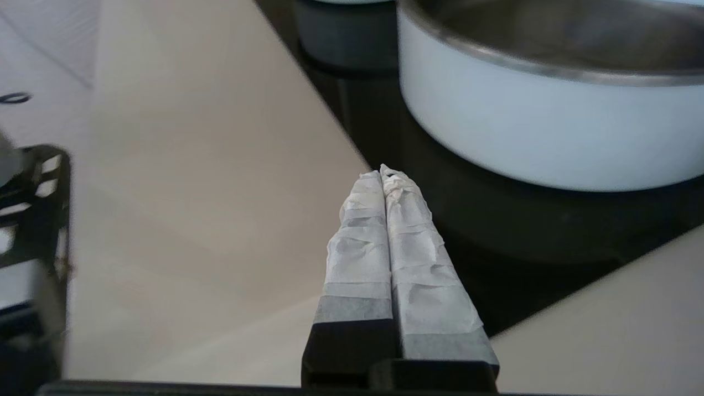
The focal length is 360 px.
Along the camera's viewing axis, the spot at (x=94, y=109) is 18.3 inches out.
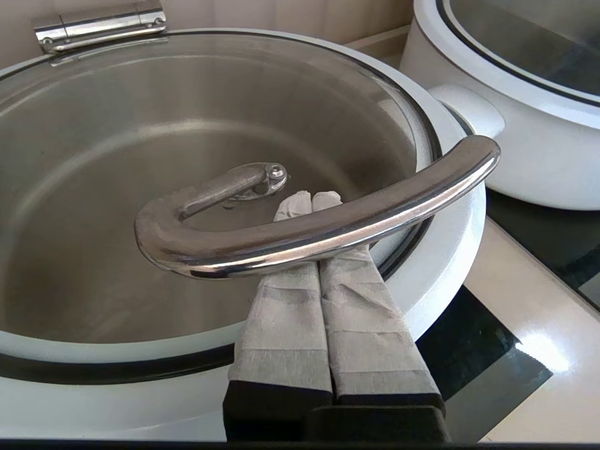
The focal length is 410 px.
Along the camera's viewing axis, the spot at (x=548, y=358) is 13.1 inches out.
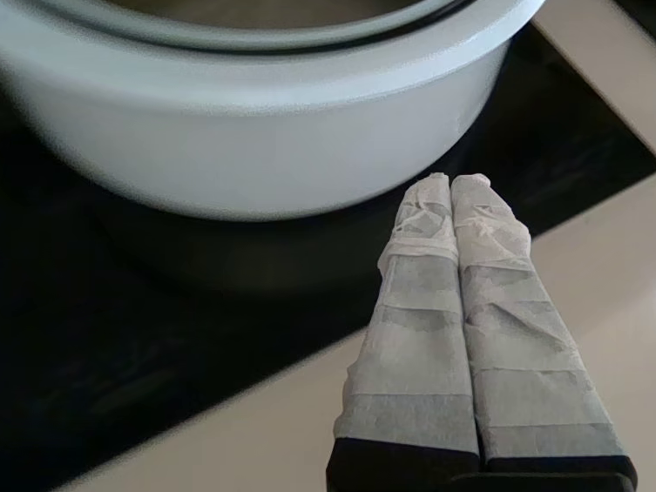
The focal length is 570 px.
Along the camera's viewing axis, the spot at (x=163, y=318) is 12.6 inches out.
